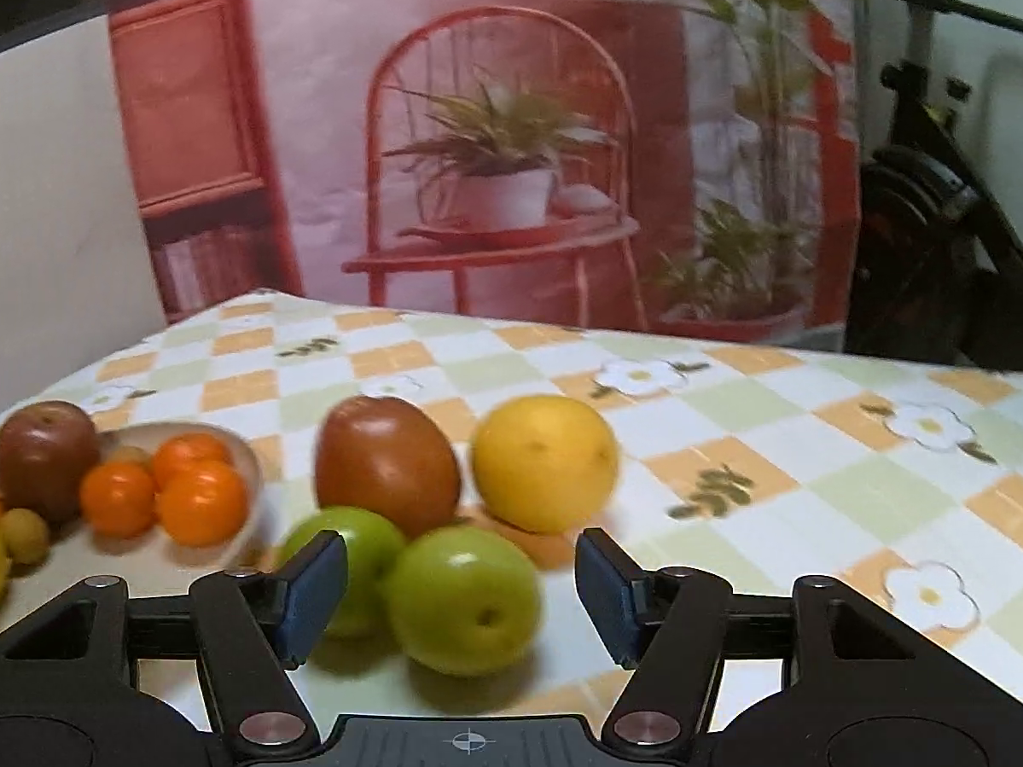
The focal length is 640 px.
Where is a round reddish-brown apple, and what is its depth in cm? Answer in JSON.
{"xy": [47, 449], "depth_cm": 26.3}
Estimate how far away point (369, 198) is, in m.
0.862
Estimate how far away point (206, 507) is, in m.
0.247
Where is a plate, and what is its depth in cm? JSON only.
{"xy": [156, 568], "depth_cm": 24.6}
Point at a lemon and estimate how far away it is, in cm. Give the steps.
Pixel: (544, 456)
Endpoints: (471, 464), (619, 464)
Size in pixels = 619 - 471 = 148 px
Actual size: about 5.6 cm
Depth = focal length * actual size / size in pixels = 640 * 5.6 / 148 = 24.2 cm
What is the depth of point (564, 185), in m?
0.914
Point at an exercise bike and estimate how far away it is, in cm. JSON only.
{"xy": [924, 302], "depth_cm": 99.1}
